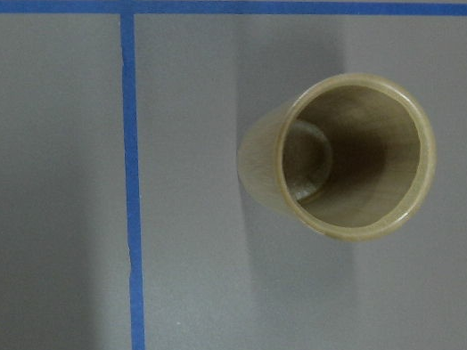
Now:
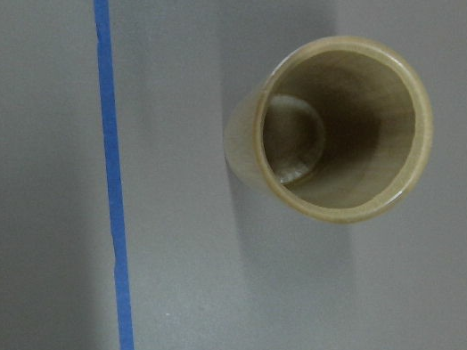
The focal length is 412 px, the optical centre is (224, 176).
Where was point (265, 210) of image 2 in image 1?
[273, 226]
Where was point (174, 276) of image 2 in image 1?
[186, 287]
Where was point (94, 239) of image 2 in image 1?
[112, 249]
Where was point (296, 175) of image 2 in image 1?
[304, 193]
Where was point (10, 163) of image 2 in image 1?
[35, 175]
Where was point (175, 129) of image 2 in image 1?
[191, 148]
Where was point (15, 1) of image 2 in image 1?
[47, 24]
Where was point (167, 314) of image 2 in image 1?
[179, 323]
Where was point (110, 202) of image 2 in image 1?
[129, 215]
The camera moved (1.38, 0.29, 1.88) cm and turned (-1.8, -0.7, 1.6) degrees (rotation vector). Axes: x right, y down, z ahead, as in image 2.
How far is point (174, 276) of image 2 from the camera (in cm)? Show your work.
In image 1: (186, 287)
Lens distortion: small
Corrected for the turn = (186, 287) rotated by (1.8, 0.7, -1.6) degrees = (194, 274)
Parallax in x = 194 − 174 = 20 px
Pixels from centre = 194 − 224 = -30 px
Depth = (focal length × move right − pixels from centre × move ahead) ÷ parallax = (412 × 1.38 − (-30) × 1.88) ÷ 20 = (568.56 − (-56.4)) ÷ 20 = 624.96 ÷ 20 = 31.2 cm
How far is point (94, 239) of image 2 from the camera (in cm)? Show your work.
In image 1: (112, 249)
Lens distortion: small
Corrected for the turn = (112, 249) rotated by (1.8, 0.7, -1.6) degrees = (120, 239)
Parallax in x = 120 − 94 = 26 px
Pixels from centre = 120 − 224 = -104 px
Depth = (focal length × move right − pixels from centre × move ahead) ÷ parallax = (412 × 1.38 − (-104) × 1.88) ÷ 26 = (568.56 − (-195.52)) ÷ 26 = 764.08 ÷ 26 = 29.4 cm
